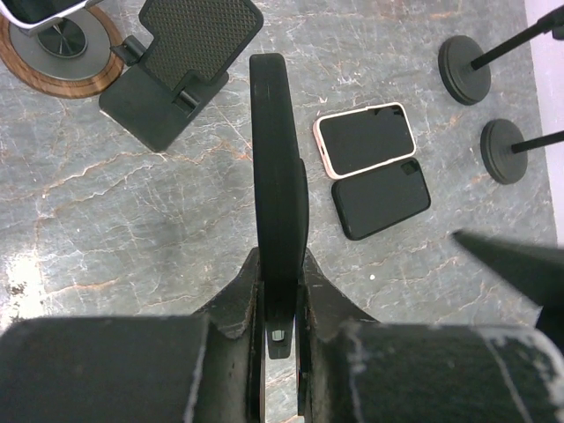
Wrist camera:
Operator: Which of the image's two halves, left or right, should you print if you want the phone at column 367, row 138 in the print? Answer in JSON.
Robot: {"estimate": "right"}
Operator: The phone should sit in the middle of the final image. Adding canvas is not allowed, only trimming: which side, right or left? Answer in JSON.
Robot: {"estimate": "left"}
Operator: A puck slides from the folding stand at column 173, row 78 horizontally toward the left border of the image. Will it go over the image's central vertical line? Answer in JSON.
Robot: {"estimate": "no"}
